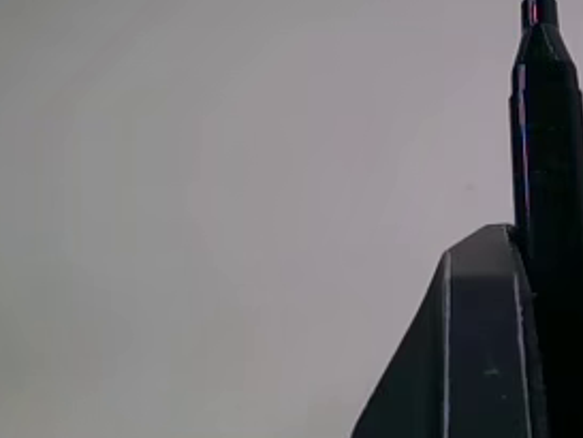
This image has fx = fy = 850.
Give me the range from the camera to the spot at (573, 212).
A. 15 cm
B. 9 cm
B
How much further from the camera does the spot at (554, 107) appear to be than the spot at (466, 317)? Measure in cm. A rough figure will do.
2 cm
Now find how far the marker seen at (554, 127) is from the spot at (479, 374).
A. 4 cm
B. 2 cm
A
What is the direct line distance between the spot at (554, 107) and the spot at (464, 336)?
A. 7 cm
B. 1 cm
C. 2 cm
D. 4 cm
D
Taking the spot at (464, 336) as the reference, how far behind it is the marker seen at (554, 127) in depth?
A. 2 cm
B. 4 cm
A
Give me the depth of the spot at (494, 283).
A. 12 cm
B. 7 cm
B
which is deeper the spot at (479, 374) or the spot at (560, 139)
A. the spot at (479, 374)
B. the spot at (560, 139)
B
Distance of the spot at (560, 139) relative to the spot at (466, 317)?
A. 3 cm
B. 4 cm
A
